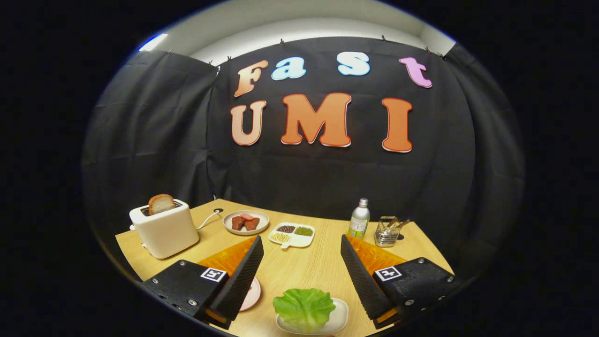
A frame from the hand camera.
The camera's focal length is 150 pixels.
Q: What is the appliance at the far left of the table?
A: A toaster
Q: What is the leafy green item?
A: Lettuce
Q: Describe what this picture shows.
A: A two-jawed gripper with orange and black fingers reaches over a wooden table set with food, a bottle and a white toaster, in front of a black curtain with colourful letters on it.
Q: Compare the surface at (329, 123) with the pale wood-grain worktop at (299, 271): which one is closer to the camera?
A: the pale wood-grain worktop at (299, 271)
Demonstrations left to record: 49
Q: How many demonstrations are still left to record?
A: There are 49 demonstrations left to record.
